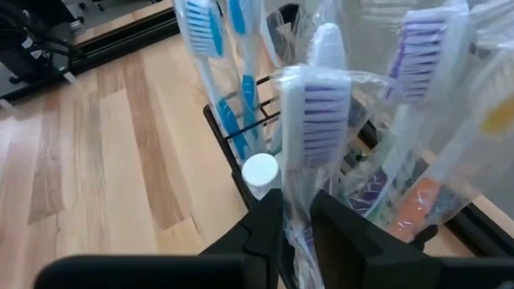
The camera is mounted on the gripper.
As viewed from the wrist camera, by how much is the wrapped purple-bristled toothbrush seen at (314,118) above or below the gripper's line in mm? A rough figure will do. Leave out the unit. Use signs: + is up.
+37
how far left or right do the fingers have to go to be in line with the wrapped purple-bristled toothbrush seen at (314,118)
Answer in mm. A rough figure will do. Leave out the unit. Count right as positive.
+2
